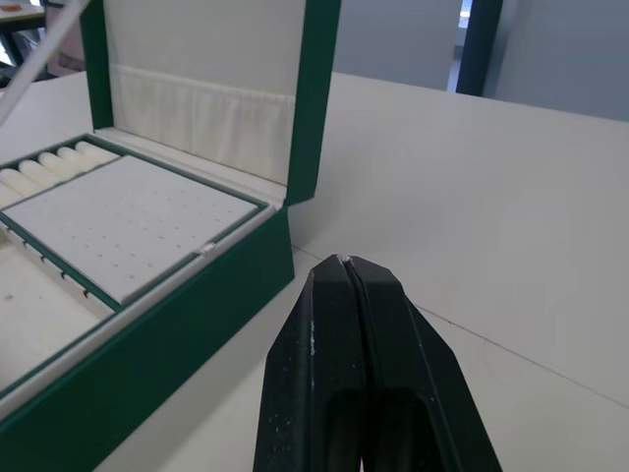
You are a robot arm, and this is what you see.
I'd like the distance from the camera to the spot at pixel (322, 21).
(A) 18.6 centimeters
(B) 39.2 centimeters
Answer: A
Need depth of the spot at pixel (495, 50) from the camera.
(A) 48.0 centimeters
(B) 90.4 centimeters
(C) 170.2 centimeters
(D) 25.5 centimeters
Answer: B
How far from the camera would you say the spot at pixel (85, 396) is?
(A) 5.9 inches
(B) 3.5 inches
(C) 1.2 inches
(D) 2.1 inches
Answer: A
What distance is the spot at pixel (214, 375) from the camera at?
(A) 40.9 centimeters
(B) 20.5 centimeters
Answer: B
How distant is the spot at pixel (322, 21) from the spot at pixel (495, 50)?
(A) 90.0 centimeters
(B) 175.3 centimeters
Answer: A
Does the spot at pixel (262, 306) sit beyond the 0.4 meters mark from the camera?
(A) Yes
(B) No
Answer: B
